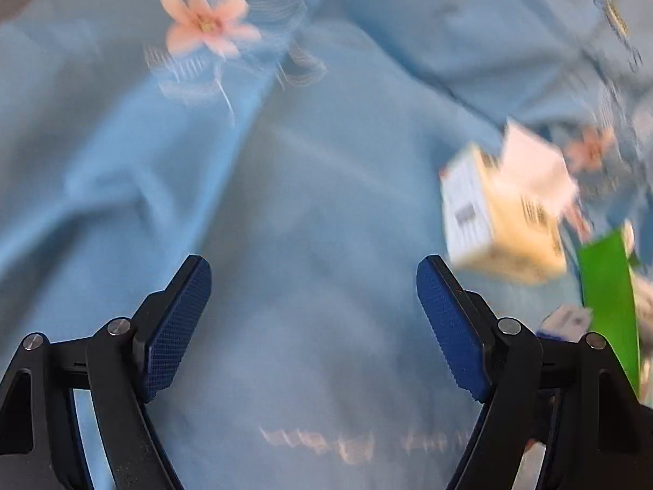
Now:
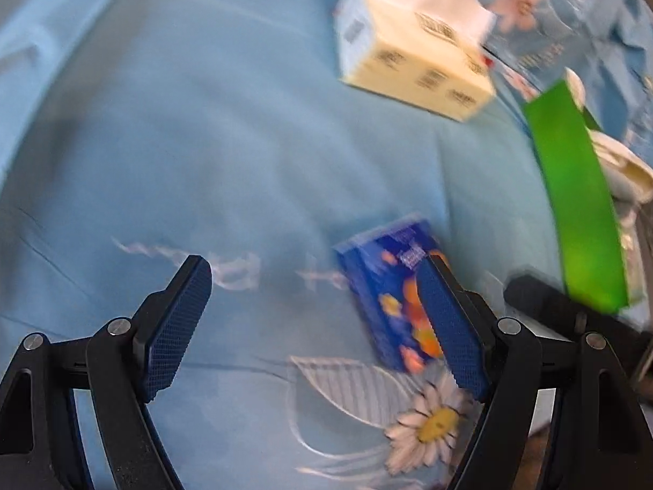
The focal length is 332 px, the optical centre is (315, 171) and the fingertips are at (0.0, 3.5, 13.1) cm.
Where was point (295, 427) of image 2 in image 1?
out of view
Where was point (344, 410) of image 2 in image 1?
out of view
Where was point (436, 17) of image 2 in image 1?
[535, 198]
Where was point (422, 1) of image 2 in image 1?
[527, 185]
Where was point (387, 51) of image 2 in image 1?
[496, 247]
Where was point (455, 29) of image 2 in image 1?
[547, 210]
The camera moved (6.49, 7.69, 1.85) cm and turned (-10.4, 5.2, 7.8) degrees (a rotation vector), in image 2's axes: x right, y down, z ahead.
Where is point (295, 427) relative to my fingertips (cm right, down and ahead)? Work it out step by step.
Same point in image 1: out of view, so can't triangulate
Depth ~ 11.9 cm
Right of the camera ~ -0.9 cm
Down from the camera ~ 11.8 cm
From the fingertips = (right, down, depth) - fingertips = (-0.9, 11.8, 11.9) - (0.0, 3.5, 13.1) = (-0.9, 8.3, -1.2) cm
Between the fingers? no
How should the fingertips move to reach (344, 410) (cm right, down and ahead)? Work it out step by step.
Same point in image 1: out of view, so can't triangulate
Depth ~ 13.1 cm
Right of the camera ~ 1.4 cm
Down from the camera ~ 11.7 cm
From the fingertips = (right, down, depth) - fingertips = (1.4, 11.7, 13.1) - (0.0, 3.5, 13.1) = (1.4, 8.2, 0.0) cm
Between the fingers? no
